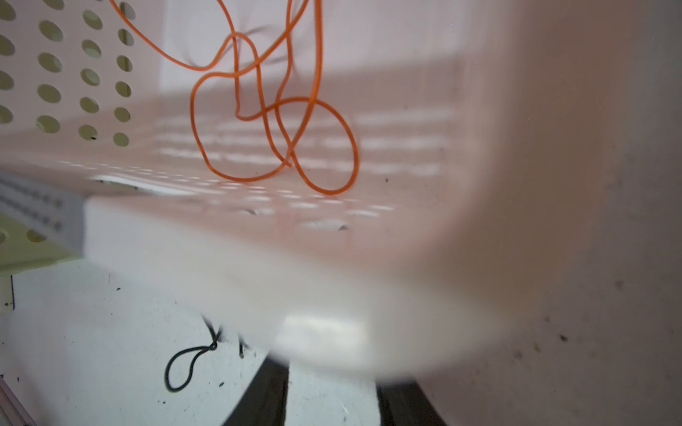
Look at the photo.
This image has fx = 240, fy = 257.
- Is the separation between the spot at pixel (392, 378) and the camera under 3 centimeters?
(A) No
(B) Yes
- (A) No
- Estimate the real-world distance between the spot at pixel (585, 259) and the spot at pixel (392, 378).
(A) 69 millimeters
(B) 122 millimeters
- (A) 69 millimeters
